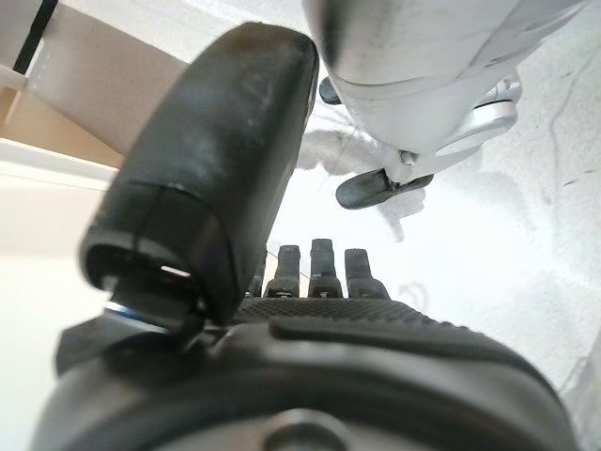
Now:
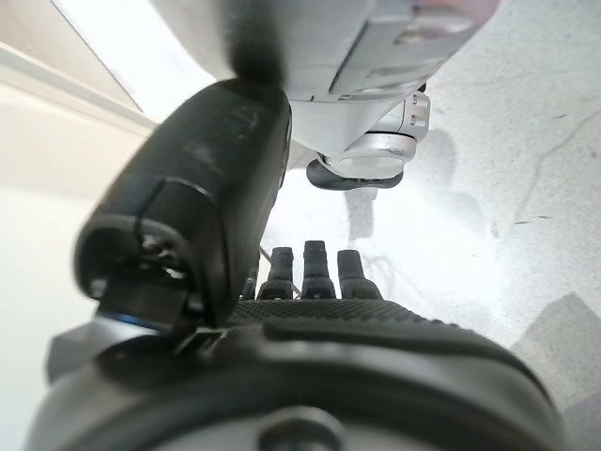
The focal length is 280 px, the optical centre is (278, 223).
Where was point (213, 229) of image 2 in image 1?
on the gripper
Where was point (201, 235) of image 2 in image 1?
on the gripper
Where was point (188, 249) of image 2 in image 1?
on the gripper
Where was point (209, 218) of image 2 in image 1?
on the gripper
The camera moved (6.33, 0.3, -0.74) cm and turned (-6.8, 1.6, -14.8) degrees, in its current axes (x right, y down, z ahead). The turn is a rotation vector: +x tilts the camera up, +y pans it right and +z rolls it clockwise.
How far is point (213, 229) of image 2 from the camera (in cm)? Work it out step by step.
Same point in image 1: it moves with the camera, so can't triangulate
Depth: about 5.3 cm
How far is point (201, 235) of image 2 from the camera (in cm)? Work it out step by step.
Same point in image 1: it moves with the camera, so can't triangulate
Depth: about 5.1 cm
